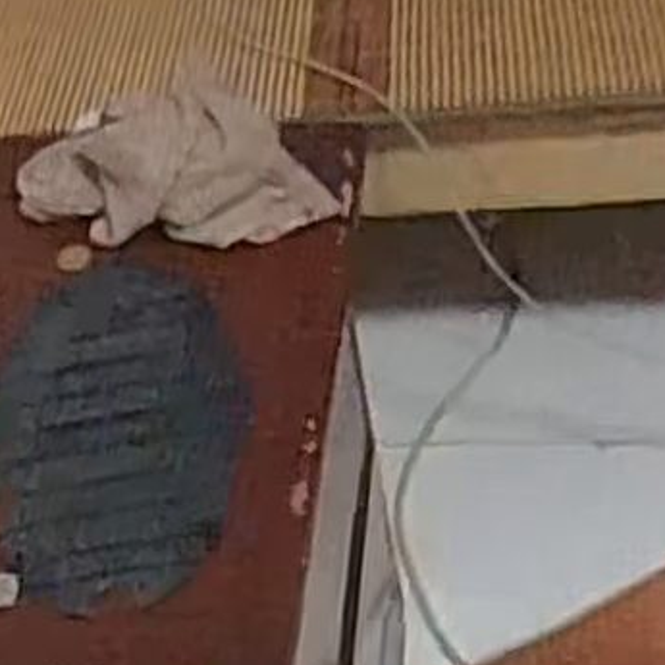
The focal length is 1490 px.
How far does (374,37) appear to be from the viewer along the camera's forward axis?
3.887 ft

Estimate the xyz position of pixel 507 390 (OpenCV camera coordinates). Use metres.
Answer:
(0.148, 0.048, 1.299)

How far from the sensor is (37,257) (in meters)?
0.817

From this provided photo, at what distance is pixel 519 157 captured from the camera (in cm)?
106.7

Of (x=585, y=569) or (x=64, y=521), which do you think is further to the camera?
(x=585, y=569)

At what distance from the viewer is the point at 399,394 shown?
1491 mm

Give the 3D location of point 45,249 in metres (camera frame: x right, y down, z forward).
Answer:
(-0.161, -0.046, 0.823)

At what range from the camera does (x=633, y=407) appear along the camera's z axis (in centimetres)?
128.6

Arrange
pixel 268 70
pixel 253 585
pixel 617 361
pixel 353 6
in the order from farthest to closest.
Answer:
1. pixel 617 361
2. pixel 353 6
3. pixel 268 70
4. pixel 253 585

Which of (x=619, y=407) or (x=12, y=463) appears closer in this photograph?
(x=12, y=463)

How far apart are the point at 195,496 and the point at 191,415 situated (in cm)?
4.7

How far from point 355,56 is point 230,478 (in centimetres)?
56.6

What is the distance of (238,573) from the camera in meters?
0.682

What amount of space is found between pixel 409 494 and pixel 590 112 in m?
0.366

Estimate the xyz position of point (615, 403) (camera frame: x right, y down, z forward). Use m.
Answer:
(0.235, 0.058, 1.289)

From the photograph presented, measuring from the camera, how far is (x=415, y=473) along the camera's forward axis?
1231 mm

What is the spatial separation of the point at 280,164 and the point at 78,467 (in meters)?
0.208

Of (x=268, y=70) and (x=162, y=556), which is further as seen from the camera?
(x=268, y=70)

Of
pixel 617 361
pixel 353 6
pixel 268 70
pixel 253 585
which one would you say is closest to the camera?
pixel 253 585

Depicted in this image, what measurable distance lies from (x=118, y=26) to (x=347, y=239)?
389mm

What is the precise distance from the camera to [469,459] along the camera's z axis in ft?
4.078

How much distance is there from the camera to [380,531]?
3.792 ft

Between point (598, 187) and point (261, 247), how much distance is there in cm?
37.0
